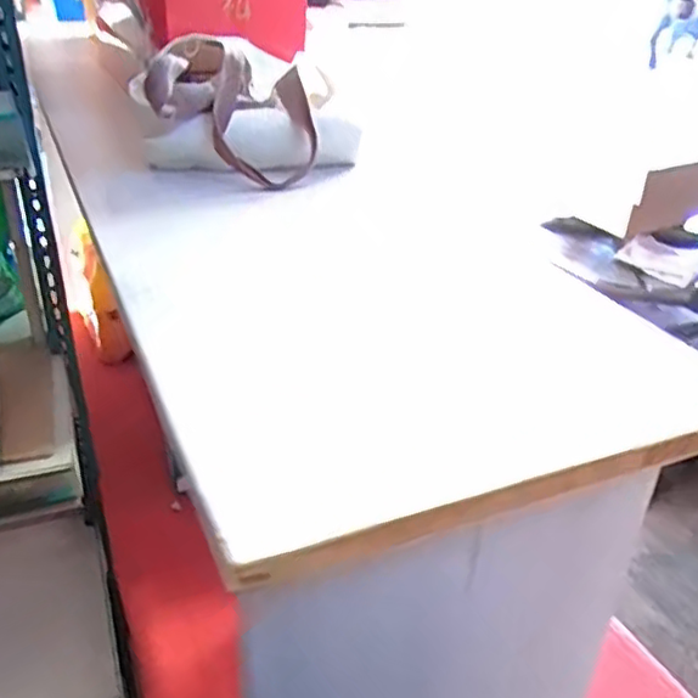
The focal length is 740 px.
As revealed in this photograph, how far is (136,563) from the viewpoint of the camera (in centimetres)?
98.4

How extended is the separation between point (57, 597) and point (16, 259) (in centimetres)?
72.8

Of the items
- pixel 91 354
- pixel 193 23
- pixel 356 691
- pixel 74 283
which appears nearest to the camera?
pixel 356 691

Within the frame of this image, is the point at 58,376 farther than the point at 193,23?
Yes

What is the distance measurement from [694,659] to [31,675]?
1335mm

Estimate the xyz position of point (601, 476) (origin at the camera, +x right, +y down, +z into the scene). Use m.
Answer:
(0.114, 0.057, 0.336)

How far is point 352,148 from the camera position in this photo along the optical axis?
2.281 feet

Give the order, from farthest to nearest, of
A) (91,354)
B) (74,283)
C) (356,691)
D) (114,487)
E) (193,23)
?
1. (74,283)
2. (91,354)
3. (114,487)
4. (193,23)
5. (356,691)

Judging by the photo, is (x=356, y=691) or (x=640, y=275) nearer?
(x=356, y=691)

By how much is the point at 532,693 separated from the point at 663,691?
47.0cm

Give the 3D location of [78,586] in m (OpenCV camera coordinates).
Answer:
(-0.501, 0.440, 1.374)

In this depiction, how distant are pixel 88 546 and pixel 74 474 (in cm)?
65.7

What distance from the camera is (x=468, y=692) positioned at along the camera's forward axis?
1.464 ft

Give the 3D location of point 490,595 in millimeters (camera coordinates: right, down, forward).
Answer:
(80, 138, 418)

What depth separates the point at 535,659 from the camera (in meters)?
0.46

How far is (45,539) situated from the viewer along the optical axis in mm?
1303

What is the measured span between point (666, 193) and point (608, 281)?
0.808 feet

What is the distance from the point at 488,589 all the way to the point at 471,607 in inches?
0.55

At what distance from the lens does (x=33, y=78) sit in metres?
1.00

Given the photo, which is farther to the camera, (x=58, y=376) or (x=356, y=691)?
(x=58, y=376)

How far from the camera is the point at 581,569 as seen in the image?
1.444 feet

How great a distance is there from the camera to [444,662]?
427mm

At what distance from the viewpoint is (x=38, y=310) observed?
98.4 centimetres
